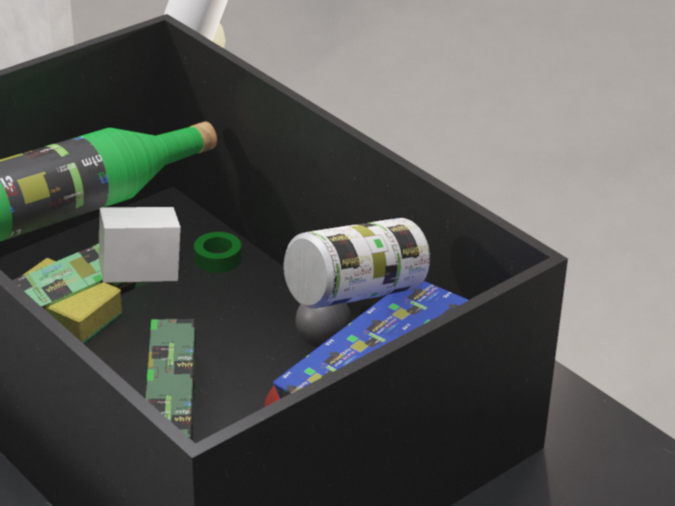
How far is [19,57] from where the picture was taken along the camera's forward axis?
9.401 feet

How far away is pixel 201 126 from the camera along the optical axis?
5.420ft

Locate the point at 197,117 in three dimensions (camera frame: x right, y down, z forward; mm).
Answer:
(-156, -150, 1721)

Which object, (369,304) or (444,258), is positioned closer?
(444,258)

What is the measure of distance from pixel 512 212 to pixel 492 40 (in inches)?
28.37

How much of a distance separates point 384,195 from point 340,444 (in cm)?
33.4

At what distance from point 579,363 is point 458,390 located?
4.399ft

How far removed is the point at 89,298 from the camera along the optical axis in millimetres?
1582

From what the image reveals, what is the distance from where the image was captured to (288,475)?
47.79 inches

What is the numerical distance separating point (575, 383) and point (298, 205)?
1.118ft

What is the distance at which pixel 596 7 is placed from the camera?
3.743 meters

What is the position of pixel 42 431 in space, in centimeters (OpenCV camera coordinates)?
(-25.6, 15.5, 134.2)

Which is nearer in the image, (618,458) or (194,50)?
(618,458)

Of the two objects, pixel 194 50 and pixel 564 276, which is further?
pixel 194 50

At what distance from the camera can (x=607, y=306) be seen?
2.758 metres

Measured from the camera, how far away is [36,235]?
171.8 cm

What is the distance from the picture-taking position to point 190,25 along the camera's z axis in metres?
1.737
